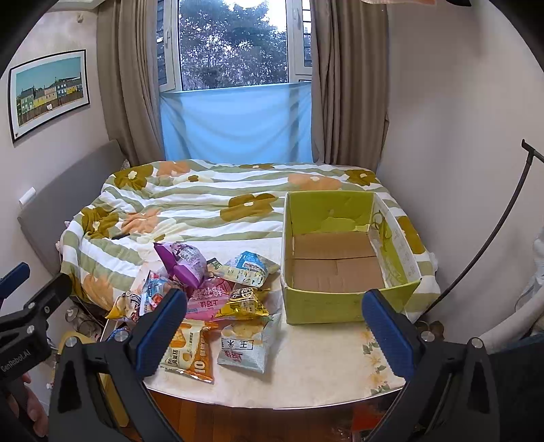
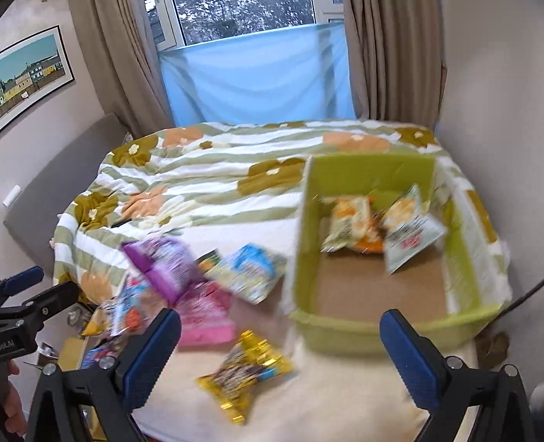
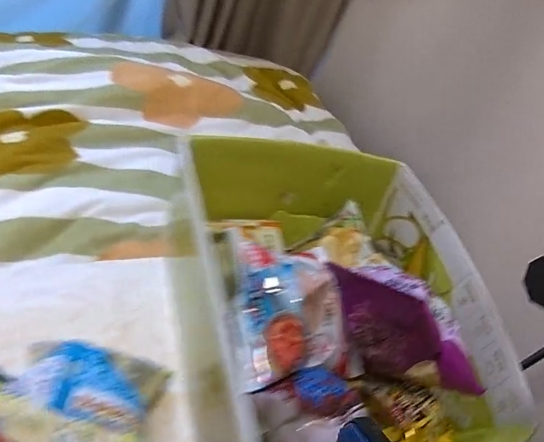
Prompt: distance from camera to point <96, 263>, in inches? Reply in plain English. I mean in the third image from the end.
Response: 28.3 in or so.

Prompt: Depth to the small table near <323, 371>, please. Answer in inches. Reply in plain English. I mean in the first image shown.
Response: 12.0 in from the camera.

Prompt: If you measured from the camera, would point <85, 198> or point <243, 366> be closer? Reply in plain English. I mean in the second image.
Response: Point <243, 366> sits closer.

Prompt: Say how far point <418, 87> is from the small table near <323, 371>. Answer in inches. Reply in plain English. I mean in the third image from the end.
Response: Somewhere around 53.9 in.

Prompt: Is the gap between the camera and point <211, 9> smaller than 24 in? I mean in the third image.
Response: no

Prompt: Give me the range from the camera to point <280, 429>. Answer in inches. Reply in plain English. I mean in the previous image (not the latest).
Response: That's 8.6 in.

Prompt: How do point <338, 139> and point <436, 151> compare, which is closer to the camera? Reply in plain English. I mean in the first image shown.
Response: Pretty sure it's point <436, 151>.

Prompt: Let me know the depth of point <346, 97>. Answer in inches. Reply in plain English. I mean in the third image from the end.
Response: That's 46.7 in.

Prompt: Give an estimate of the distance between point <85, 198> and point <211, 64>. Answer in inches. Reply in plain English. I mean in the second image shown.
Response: Roughly 44.2 in.

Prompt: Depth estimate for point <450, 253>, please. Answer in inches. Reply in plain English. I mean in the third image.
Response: 16.2 in.

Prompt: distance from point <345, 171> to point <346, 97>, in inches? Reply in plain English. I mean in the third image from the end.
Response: Roughly 21.9 in in a straight line.

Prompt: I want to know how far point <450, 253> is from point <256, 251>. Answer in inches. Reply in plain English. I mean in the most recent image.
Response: roughly 8.0 in

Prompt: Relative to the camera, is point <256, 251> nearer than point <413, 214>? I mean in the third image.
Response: yes

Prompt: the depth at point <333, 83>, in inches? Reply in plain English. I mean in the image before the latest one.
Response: Approximately 51.6 in.

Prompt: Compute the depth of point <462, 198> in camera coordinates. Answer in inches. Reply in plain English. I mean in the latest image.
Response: Estimated at 39.6 in.

